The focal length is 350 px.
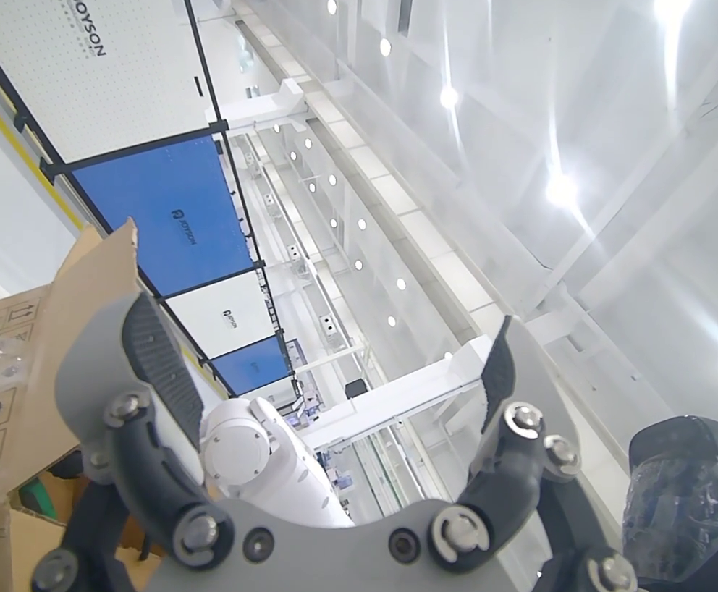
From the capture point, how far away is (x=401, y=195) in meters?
6.40

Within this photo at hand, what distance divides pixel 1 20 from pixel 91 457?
254.4 cm

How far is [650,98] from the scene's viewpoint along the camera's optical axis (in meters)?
3.20

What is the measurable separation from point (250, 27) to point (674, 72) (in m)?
8.63

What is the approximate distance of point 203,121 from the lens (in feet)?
7.14

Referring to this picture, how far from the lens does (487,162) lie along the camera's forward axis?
4955mm

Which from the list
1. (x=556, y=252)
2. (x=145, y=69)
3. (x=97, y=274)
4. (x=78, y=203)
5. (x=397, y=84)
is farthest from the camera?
(x=397, y=84)

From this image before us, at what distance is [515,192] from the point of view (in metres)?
4.76

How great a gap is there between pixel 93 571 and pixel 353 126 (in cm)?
778.9

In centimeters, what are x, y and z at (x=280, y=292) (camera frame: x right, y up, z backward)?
(-168.8, 8.9, -741.2)

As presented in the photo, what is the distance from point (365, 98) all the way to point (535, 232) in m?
4.03

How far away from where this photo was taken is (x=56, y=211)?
1941 millimetres

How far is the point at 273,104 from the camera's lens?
7.11m

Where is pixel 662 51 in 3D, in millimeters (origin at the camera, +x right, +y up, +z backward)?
(2689, 2163, -2969)

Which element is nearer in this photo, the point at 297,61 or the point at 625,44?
the point at 625,44

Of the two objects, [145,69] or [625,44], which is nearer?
[145,69]

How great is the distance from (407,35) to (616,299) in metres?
4.77

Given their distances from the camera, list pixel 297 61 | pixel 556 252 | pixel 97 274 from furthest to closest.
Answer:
pixel 297 61
pixel 556 252
pixel 97 274

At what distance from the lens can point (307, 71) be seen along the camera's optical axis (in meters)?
7.62

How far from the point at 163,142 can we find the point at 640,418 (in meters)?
5.68

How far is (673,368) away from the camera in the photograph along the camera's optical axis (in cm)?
373.9

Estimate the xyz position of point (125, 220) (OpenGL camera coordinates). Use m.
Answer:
(-1.740, 0.569, -2.427)

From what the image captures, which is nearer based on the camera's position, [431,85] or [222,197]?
[222,197]
